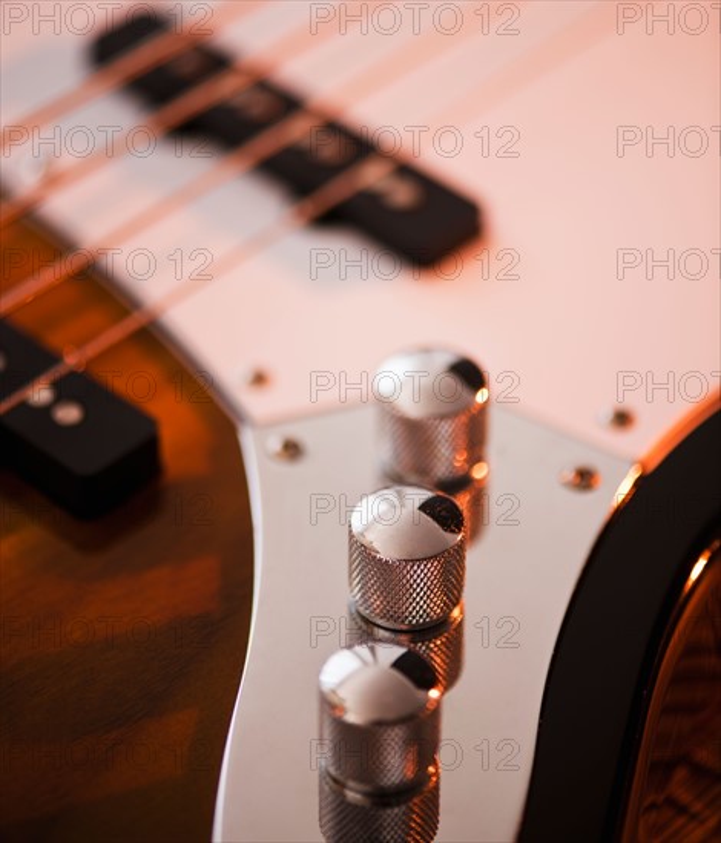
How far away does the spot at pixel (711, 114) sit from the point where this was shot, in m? 0.473
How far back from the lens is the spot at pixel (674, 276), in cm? 43.4
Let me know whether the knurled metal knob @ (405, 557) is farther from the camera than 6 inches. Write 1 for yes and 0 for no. 1
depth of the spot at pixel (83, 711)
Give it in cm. 35.9
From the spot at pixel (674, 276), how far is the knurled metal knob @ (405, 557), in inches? 4.2
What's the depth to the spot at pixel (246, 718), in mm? 355
